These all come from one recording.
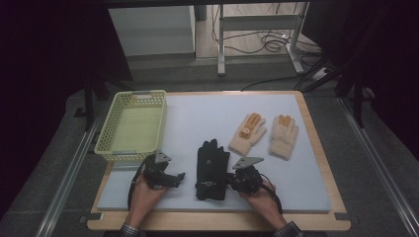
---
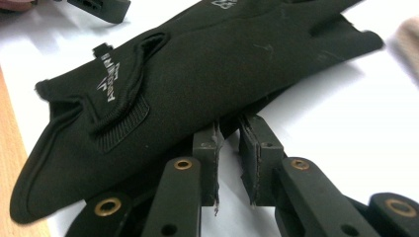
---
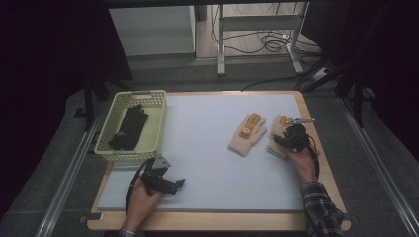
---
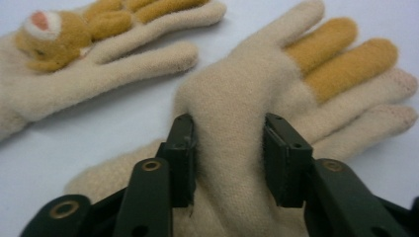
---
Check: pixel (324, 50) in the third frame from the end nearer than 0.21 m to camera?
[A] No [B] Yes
B
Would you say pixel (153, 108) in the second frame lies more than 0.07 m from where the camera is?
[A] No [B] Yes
B
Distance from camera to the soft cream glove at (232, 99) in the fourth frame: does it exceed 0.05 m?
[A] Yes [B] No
A
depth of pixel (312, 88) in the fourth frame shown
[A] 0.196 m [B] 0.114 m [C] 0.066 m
B
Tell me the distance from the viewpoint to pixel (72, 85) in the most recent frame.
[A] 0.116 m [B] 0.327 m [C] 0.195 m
A
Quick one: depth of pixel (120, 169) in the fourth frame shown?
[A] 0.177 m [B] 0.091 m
B
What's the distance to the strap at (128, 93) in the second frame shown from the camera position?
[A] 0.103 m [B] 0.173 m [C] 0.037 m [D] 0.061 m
A
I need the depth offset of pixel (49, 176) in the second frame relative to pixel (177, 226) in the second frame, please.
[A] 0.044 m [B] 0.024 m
A
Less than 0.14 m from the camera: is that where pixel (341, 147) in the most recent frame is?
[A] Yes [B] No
A
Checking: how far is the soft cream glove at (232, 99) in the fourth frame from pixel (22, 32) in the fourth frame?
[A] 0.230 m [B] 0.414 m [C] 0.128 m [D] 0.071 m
C
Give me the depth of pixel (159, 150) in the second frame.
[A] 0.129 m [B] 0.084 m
B
